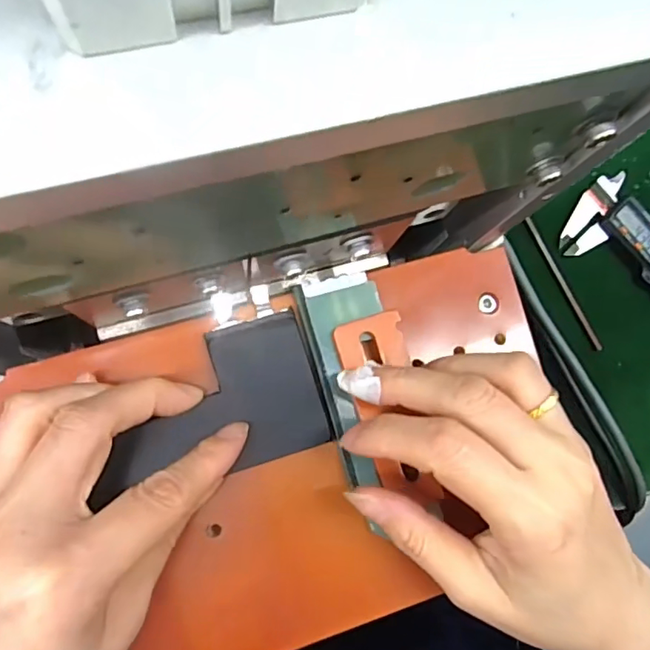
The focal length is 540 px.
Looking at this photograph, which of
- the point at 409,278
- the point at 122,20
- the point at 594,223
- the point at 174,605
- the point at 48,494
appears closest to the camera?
the point at 122,20

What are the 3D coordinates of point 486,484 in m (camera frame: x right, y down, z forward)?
(0.051, 0.051, 0.165)

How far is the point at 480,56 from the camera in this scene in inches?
4.17

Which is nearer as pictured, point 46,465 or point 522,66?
point 522,66

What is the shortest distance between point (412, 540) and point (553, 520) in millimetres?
50

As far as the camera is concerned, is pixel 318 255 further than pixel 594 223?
No

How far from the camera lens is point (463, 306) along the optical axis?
0.24 metres

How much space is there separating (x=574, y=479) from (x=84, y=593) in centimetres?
15.6

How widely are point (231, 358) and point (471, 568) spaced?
122 millimetres

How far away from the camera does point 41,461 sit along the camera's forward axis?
16.5 cm

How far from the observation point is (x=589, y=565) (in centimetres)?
17.4

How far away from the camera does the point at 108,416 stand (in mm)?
176

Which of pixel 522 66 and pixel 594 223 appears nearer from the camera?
pixel 522 66

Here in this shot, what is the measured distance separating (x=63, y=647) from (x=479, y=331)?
7.58 inches

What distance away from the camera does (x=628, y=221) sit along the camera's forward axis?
1.215ft

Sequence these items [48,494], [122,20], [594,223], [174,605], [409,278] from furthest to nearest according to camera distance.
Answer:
1. [594,223]
2. [409,278]
3. [174,605]
4. [48,494]
5. [122,20]

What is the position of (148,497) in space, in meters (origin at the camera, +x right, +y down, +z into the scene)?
(-0.057, 0.057, 0.172)

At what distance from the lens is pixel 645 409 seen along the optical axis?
0.37m

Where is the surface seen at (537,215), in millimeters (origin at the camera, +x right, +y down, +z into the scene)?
(143, -70, 373)

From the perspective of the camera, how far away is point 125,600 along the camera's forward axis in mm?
179

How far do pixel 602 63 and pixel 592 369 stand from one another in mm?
297

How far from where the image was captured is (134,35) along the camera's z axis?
0.09m

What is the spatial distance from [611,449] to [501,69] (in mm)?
310
